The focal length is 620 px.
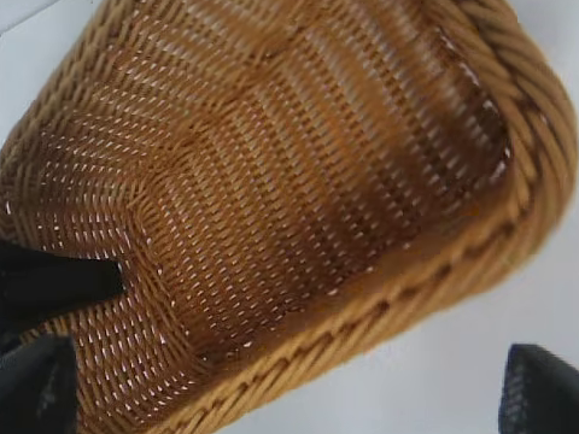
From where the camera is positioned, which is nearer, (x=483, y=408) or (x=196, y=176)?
(x=483, y=408)

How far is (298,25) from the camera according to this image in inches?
14.41

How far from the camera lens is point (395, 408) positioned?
1.078 feet

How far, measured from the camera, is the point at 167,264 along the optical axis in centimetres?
42.0

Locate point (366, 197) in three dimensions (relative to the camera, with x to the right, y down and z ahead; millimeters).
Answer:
(42, -11, 340)

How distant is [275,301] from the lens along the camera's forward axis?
0.38 meters

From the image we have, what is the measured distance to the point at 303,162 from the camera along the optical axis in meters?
0.37

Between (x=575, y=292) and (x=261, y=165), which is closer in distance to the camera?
(x=575, y=292)

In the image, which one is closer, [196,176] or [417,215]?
[417,215]

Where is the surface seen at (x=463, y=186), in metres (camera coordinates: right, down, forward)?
(0.085, -0.015, 0.303)

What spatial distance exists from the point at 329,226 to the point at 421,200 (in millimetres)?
59

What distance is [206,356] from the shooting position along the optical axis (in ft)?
1.30

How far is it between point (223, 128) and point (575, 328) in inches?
9.68

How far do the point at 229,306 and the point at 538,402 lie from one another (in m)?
0.31

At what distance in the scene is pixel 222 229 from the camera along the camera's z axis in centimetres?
41.3

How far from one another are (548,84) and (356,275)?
0.16 m

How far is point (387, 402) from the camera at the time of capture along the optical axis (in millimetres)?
332

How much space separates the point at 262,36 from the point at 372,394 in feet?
0.71

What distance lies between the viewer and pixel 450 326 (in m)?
0.31

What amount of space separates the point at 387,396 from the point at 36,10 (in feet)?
1.81

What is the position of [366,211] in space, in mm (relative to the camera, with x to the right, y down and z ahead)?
(42, -3, 339)
